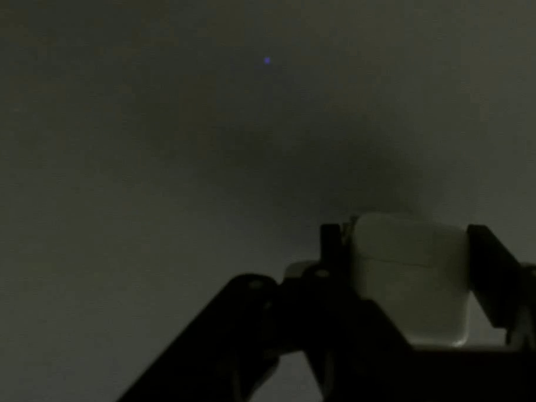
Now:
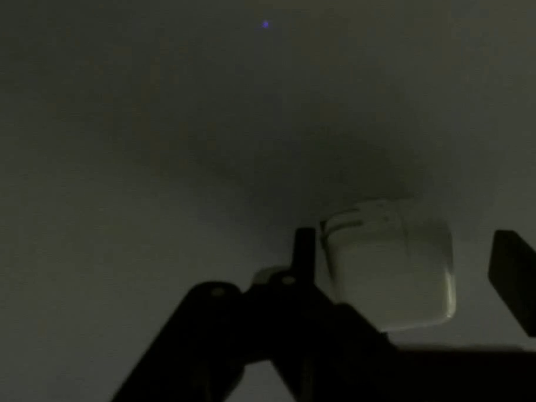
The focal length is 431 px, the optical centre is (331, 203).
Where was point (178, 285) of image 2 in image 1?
[190, 297]
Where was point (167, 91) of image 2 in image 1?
[210, 110]
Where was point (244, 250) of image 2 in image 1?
[259, 268]
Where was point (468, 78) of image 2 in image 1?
[489, 130]
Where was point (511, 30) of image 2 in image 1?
[532, 91]
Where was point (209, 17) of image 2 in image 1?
[260, 48]
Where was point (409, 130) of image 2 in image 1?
[430, 171]
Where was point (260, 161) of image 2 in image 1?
[287, 184]
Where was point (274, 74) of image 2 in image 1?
[312, 105]
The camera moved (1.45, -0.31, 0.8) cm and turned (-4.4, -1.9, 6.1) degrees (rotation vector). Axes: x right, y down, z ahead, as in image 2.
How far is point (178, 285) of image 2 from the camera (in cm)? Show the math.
In image 1: (190, 297)
Lens distortion: small
Corrected for the turn = (190, 297) rotated by (4.4, 1.9, -6.1) degrees = (216, 275)
Disparity in x = 216 − 178 = 38 px
Pixels from centre = 216 − 331 = -115 px
Depth = (focal length × move right − pixels from centre × move ahead) ÷ disparity = (431 × 1.45 − (-115) × 0.8) ÷ 38 = (624.95 − (-92)) ÷ 38 = 716.95 ÷ 38 = 18.9 cm
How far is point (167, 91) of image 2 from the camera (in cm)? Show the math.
In image 1: (210, 110)
Lens distortion: small
Corrected for the turn = (210, 110) rotated by (4.4, 1.9, -6.1) degrees = (212, 89)
Disparity in x = 212 − 167 = 45 px
Pixels from centre = 212 − 331 = -119 px
Depth = (focal length × move right − pixels from centre × move ahead) ÷ disparity = (431 × 1.45 − (-119) × 0.8) ÷ 45 = (624.95 − (-95.2)) ÷ 45 = 720.15 ÷ 45 = 16.0 cm
